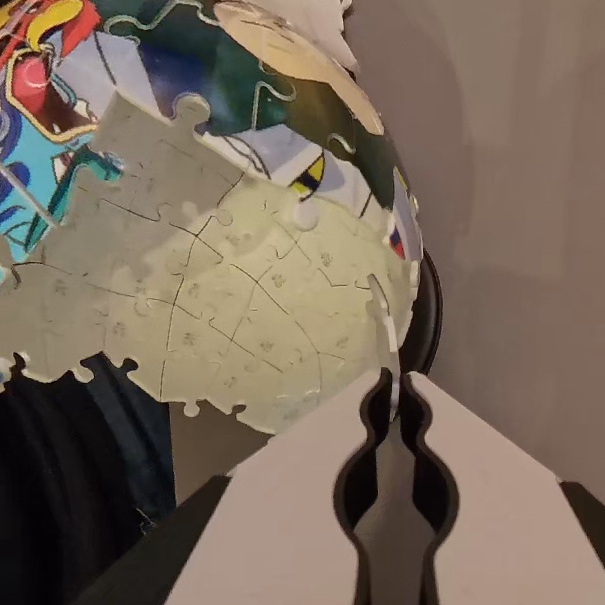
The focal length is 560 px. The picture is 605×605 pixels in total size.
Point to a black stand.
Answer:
(431, 298)

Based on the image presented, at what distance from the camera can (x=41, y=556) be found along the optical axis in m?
0.270

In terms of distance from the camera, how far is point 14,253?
0.383 feet

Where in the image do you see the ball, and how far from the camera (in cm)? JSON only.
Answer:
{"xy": [91, 169], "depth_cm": 11.5}

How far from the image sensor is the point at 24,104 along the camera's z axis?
0.120m

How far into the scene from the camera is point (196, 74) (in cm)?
12.1

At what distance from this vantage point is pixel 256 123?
0.121 metres

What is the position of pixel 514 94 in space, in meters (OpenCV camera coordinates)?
(0.077, -0.069, 0.206)

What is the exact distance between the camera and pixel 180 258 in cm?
12.4

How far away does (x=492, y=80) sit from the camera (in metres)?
0.214

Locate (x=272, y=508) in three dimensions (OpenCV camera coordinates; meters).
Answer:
(-0.004, 0.033, 0.085)

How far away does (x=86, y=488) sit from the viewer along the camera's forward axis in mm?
304
